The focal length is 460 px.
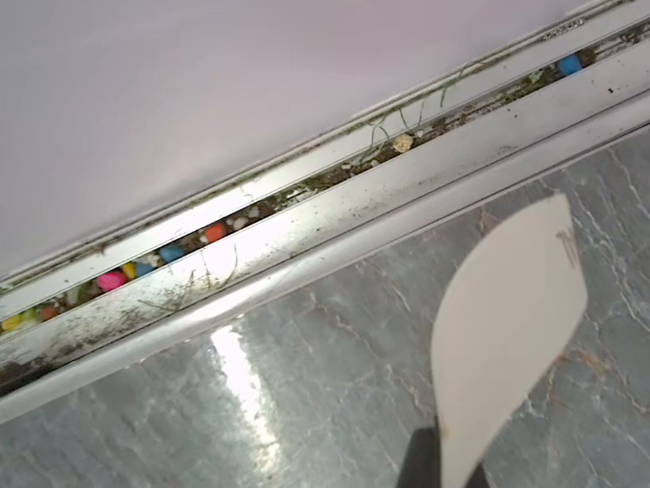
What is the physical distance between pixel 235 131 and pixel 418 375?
11.4 cm

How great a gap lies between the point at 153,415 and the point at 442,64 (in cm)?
16.6

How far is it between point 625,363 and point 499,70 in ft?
0.38

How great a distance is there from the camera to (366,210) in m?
0.20

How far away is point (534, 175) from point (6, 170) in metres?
0.20

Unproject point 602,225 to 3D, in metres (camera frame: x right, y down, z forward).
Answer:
(0.102, -0.006, 0.154)

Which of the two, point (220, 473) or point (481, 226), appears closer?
point (481, 226)

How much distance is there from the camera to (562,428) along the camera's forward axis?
0.542 feet

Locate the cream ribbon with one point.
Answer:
(506, 329)

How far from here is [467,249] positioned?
6.51 inches

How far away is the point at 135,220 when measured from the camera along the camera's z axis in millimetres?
213

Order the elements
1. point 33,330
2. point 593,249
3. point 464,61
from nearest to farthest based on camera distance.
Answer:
1. point 593,249
2. point 464,61
3. point 33,330

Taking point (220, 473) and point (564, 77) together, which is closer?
point (564, 77)

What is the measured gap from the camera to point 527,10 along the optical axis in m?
0.17

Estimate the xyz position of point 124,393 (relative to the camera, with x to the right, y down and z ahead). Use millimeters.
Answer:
(-69, 50, 199)

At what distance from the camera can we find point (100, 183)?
0.21 m

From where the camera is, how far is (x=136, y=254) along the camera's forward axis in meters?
0.22

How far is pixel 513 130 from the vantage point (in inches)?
7.02
